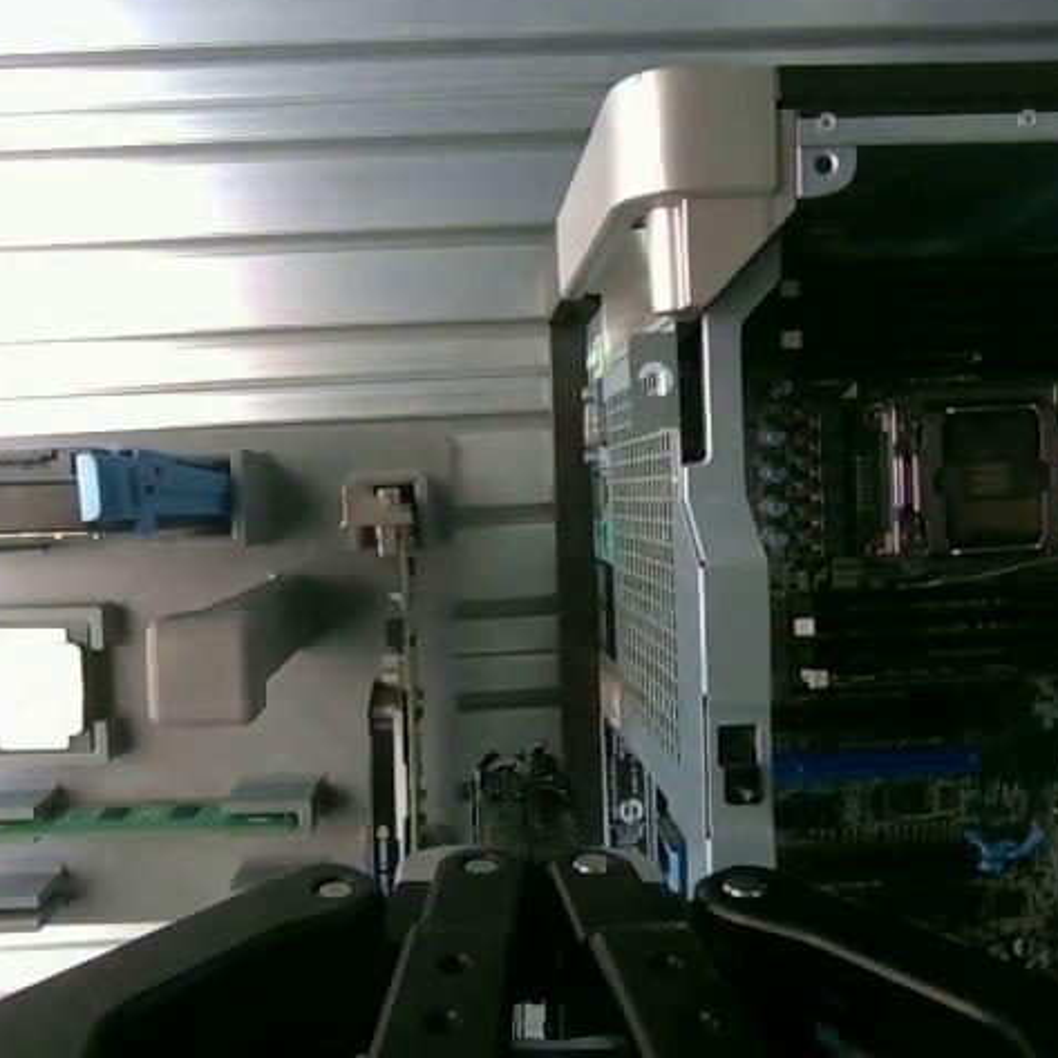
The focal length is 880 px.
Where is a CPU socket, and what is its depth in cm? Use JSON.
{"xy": [985, 464], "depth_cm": 36.2}
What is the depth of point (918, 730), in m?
0.367
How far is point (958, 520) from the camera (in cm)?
36.2
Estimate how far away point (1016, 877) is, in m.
0.371
